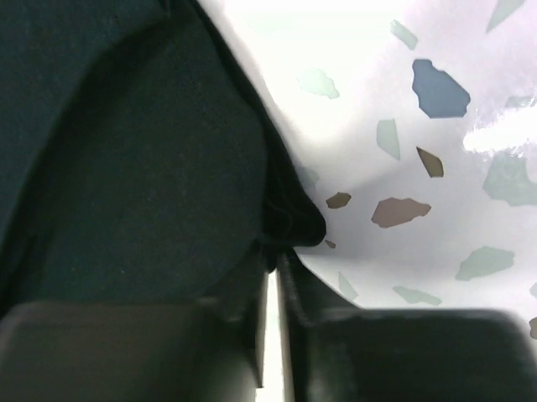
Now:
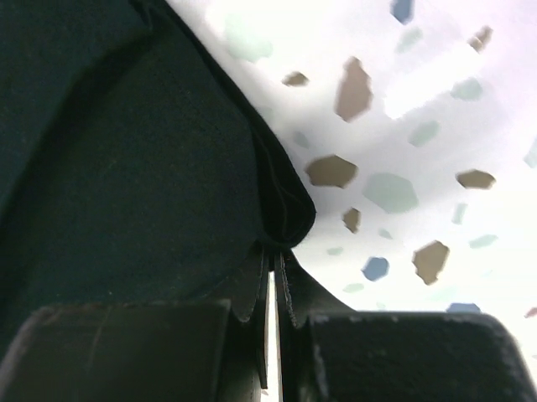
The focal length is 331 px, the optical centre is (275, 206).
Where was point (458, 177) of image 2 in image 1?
out of view
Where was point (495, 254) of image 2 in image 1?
out of view
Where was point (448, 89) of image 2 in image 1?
out of view
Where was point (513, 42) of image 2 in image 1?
out of view
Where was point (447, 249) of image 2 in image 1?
out of view
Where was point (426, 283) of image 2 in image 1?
out of view
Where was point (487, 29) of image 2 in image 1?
out of view
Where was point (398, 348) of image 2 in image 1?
on the gripper
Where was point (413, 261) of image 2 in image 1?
out of view
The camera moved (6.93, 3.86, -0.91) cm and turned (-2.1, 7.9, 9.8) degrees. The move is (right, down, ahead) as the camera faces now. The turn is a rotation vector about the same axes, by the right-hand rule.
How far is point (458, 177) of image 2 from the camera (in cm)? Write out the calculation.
Same point in image 1: out of view, so can't triangulate
Depth by eye: about 13.3 cm
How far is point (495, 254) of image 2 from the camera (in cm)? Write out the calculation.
Same point in image 1: out of view, so can't triangulate
Depth by eye: about 14.8 cm
